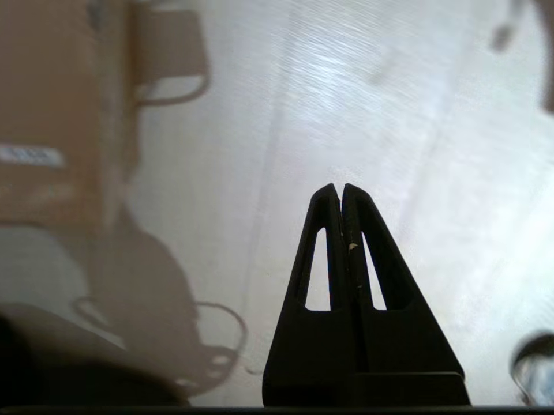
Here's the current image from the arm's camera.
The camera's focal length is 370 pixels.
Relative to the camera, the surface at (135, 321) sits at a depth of 54.0cm.
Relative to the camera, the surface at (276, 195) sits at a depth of 47.2cm.
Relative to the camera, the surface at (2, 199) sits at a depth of 28.5cm.
